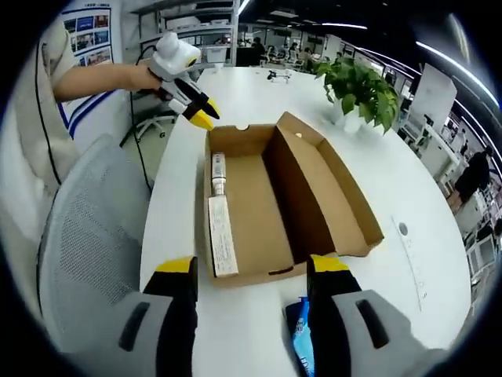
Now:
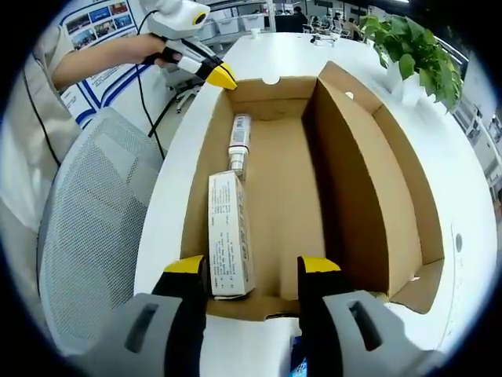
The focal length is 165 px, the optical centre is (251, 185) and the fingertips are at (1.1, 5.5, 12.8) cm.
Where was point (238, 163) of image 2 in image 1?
[220, 190]
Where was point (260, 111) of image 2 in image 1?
[231, 149]
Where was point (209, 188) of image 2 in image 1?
[209, 208]
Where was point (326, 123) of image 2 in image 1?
[281, 160]
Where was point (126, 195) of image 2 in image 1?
[117, 221]
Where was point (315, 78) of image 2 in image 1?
[274, 125]
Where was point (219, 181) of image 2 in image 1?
[215, 202]
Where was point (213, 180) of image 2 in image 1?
[211, 201]
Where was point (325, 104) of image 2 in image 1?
[280, 146]
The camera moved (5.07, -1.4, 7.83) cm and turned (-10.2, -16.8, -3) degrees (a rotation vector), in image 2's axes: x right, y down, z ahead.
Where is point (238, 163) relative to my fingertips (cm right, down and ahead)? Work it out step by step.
Same point in image 1: (220, 190)
Lens distortion: small
Corrected for the turn = (220, 190) rotated by (10.2, 16.8, 3) degrees = (269, 160)
Shift in x = 269 − 238 = 31 px
Pixels from centre = 269 − 251 = 18 px
Depth = (focal length × move right − pixels from centre × move ahead) ÷ shift = (165 × 5.07 − 18 × 7.83) ÷ 31 = (836.55 − 140.94) ÷ 31 = 695.61 ÷ 31 = 22.4 cm
Right of the camera = (x − centre x) × depth ÷ focal length = (238 − 251) × 22.4 ÷ 165 = -1.8 cm
Down from the camera = (y − centre y) × depth ÷ focal length = (163 − 185) × 22.4 ÷ 165 = -3.0 cm
From the fingertips = (right, down, depth) − fingertips = (-1.8, -3.0, 22.4) − (1.1, 5.5, 12.8) = (-2.9, -8.5, 9.6) cm
Between the fingers? no
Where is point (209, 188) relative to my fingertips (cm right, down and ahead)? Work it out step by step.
Same point in image 1: (209, 208)
Lens distortion: small
Corrected for the turn = (209, 208) rotated by (10.2, 16.8, 3) degrees = (258, 177)
Shift in x = 258 − 209 = 49 px
Pixels from centre = 258 − 251 = 7 px
Depth = (focal length × move right − pixels from centre × move ahead) ÷ shift = (165 × 5.07 − 7 × 7.83) ÷ 49 = (836.55 − 54.81) ÷ 49 = 781.74 ÷ 49 = 16.0 cm
Right of the camera = (x − centre x) × depth ÷ focal length = (209 − 251) × 16.0 ÷ 165 = -4.1 cm
Down from the camera = (y − centre y) × depth ÷ focal length = (188 − 185) × 16.0 ÷ 165 = 0.3 cm
From the fingertips = (right, down, depth) − fingertips = (-4.1, 0.3, 16.0) − (1.1, 5.5, 12.8) = (-5.2, -5.2, 3.2) cm
Between the fingers? no
